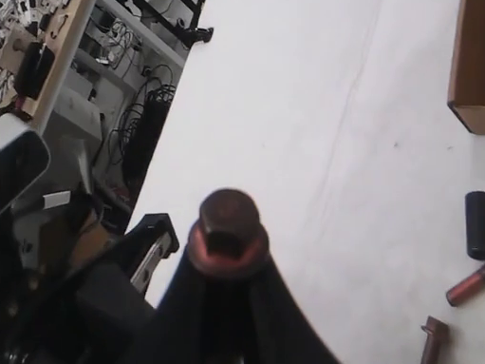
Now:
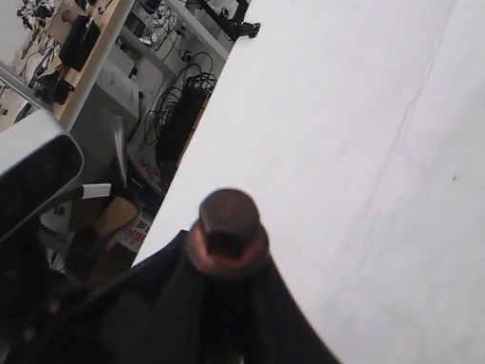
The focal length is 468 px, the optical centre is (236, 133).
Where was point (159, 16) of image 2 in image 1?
[115, 34]
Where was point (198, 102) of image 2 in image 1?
[161, 114]
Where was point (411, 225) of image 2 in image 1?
[363, 193]
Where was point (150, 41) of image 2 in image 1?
[107, 60]
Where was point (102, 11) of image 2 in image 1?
[55, 36]
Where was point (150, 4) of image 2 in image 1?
[104, 23]
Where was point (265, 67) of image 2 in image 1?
[219, 69]
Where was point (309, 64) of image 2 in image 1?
[259, 60]
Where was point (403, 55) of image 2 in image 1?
[342, 41]
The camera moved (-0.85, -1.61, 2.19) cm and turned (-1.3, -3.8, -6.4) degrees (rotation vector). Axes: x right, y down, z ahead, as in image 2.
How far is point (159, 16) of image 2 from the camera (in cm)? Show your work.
Same point in image 1: (115, 34)
Lens distortion: small
Without the rotation = (115, 34) rotated by (1.3, 3.8, 6.4) degrees = (159, 13)
Parallax in y = 13 - 16 = -3 px, too small to triangulate
Depth ~ 246.7 cm
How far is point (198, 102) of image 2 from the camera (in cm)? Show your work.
Same point in image 1: (161, 114)
Lens distortion: small
Without the rotation = (161, 114) rotated by (1.3, 3.8, 6.4) degrees = (196, 97)
Parallax in y = 97 - 102 = -5 px, too small to triangulate
Depth ~ 145.3 cm
